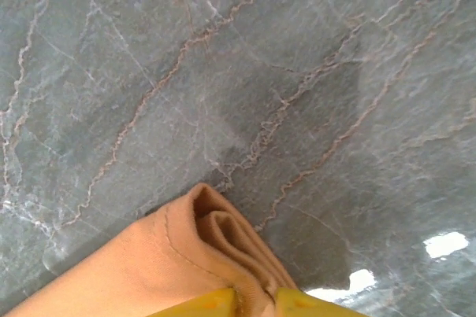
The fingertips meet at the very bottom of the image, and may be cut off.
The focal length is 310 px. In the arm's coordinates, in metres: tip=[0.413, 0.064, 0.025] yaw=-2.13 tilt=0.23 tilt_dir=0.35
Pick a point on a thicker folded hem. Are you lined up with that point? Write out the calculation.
Thicker folded hem: pixel (221, 228)
Spot straight below the gripper: (256, 301)
Error right in the picture ≈ -0.010 m
Error up in the picture ≈ 0.024 m
Picture right, in the arm's axes = (cos(yaw), sin(yaw)) = (cos(-2.13), sin(-2.13)) = (-0.531, -0.848)
Picture up, in the arm's axes = (-sin(yaw), cos(yaw)) = (0.848, -0.531)
Move = error right * picture right + error up * picture up = -0.010 * (-0.531, -0.848) + 0.024 * (0.848, -0.531) = (0.026, -0.004) m
Target = tip + move = (0.413, 0.064) + (0.026, -0.004) = (0.439, 0.060) m
Distance to move = sqrt(0.026^2 + (-0.004)^2) = 0.026 m
Lined up (within 0.02 m)? 0.026 >= 0.02, so no
